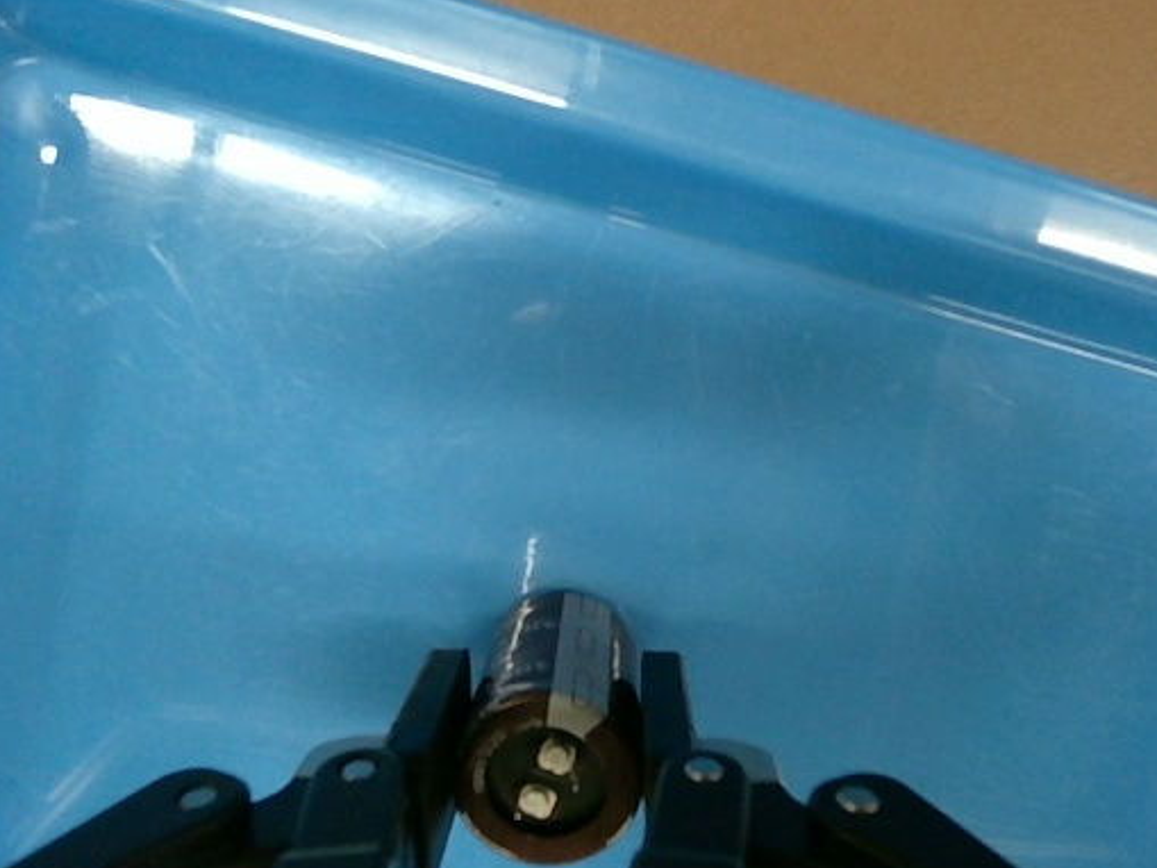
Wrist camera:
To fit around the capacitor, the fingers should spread 27 millimeters.
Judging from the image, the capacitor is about 49 millimeters long.
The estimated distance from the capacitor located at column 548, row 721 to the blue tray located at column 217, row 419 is 87 millimeters.
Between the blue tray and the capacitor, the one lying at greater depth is the blue tray.
